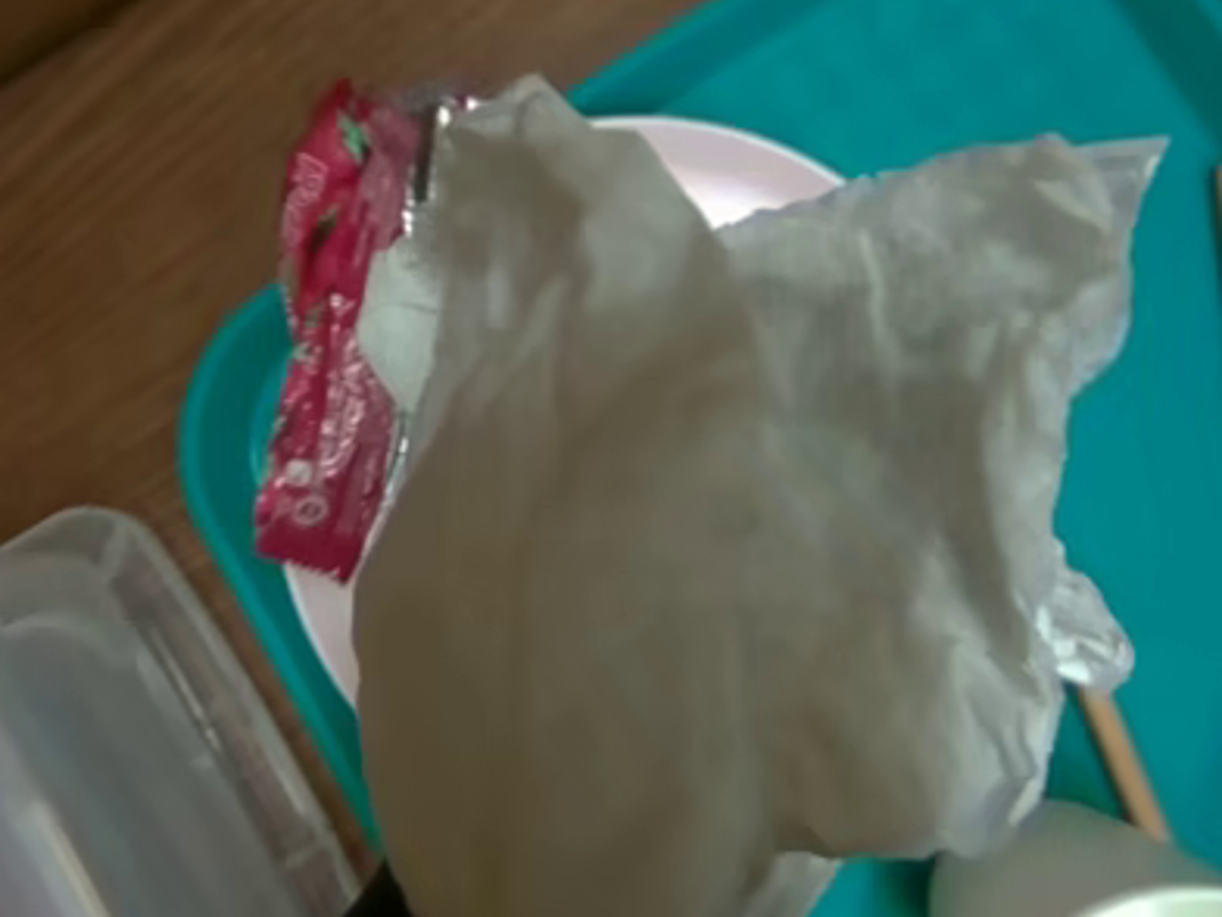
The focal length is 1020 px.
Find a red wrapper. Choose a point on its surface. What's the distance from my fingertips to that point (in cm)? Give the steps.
Where the fingertips would meet: at (529, 751), depth ≈ 9.5 cm
Red wrapper: at (325, 481), depth ≈ 24.4 cm
Forward = object depth − fingertip depth = 24.4 − 9.5 = 14.9 cm
Right of the fingertips ≈ -5.0 cm
Down from the fingertips ≈ -1.2 cm
Straight-line distance = √(forward² + right² + down²) = √(14.9² + (-5.0)² + (-1.2)²) = 15.8 cm
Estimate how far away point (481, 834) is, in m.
0.068
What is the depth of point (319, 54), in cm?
30.2
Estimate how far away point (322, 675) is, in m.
0.274
